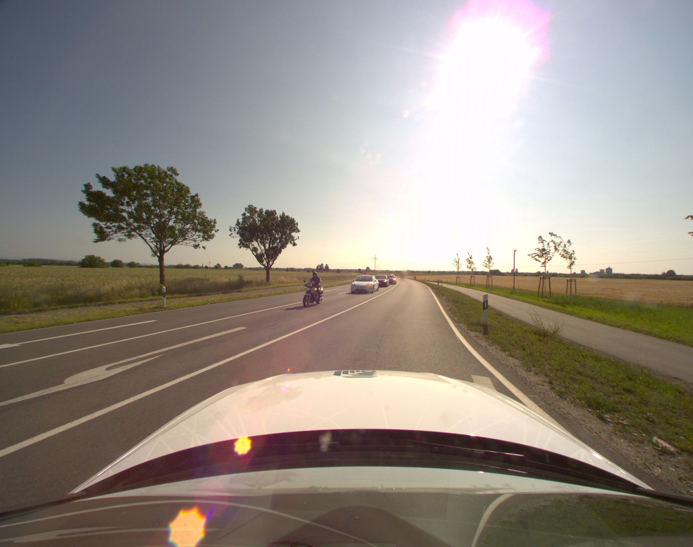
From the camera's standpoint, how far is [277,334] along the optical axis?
6.46m

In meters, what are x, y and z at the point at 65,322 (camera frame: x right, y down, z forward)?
(-9.08, 1.59, 8.23)

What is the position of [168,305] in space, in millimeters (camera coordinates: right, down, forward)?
(-8945, 1630, 12653)

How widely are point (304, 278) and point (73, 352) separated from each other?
41837 millimetres

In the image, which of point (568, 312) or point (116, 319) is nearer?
point (116, 319)

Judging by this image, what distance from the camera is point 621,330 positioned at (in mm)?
8600

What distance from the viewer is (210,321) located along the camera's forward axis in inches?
325

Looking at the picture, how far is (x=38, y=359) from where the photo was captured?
14.9ft

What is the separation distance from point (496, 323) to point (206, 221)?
72.7 feet

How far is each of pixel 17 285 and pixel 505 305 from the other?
30.7 m

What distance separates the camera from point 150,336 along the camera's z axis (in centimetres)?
633

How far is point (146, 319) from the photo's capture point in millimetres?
8882

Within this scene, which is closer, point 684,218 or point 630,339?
point 630,339

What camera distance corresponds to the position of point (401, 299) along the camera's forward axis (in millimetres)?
15464

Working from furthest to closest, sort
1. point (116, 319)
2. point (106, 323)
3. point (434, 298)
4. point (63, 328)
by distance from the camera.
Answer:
point (434, 298)
point (116, 319)
point (106, 323)
point (63, 328)

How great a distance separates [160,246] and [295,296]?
11.6 metres

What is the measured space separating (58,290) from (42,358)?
18246 millimetres

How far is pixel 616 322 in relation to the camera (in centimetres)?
989

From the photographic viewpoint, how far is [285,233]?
31464mm

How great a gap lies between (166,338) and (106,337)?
1.51m

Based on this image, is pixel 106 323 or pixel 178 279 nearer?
pixel 106 323

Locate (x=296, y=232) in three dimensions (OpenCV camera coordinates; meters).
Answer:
(-7.47, -5.27, 35.12)

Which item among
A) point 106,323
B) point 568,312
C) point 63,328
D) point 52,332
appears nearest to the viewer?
point 52,332
